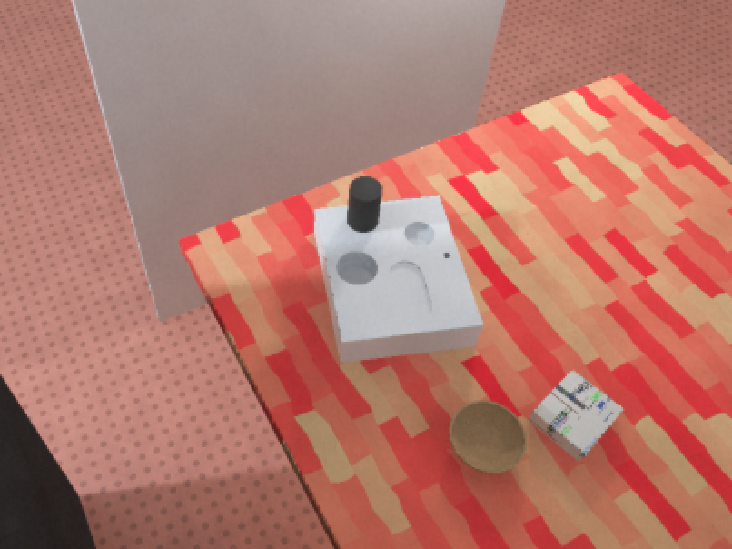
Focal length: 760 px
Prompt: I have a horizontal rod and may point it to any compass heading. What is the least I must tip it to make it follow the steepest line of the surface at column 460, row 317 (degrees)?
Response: 1°

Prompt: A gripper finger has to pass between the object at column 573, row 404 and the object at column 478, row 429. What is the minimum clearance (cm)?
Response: 2.0 cm

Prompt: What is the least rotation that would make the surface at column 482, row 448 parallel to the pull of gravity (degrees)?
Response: 89°

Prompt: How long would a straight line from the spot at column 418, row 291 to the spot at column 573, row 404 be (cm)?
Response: 21.7 cm

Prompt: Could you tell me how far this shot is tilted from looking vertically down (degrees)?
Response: 36°

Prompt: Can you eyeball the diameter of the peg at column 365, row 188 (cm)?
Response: 4.2 cm

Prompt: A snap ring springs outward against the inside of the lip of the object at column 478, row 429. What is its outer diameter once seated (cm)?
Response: 7.9 cm

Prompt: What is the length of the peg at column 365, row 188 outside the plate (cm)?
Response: 6.2 cm

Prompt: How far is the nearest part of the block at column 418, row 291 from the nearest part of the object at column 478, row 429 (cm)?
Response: 8.2 cm

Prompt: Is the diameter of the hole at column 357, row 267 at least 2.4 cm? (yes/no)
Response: yes

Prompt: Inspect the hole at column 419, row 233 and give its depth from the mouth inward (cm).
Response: 1.1 cm

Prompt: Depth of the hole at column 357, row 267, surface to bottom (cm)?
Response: 3.5 cm

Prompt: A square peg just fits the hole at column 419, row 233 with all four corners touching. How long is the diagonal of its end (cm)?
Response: 4.0 cm

